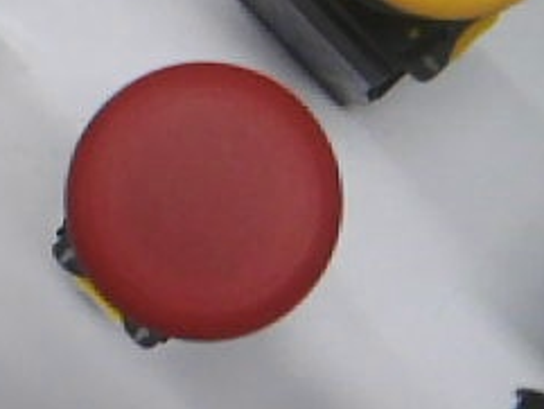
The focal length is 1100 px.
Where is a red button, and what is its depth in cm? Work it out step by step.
Pixel: (206, 195)
Edge pixels: (66, 201), (339, 201)
Span in pixels = 339 - 66 = 273 px
Physical span: about 3.7 cm
Depth = focal length * physical span / span in pixels = 1100 * 3.7 / 273 = 14.9 cm
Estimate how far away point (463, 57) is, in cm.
22.7
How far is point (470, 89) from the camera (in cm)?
22.6
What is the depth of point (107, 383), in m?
0.222
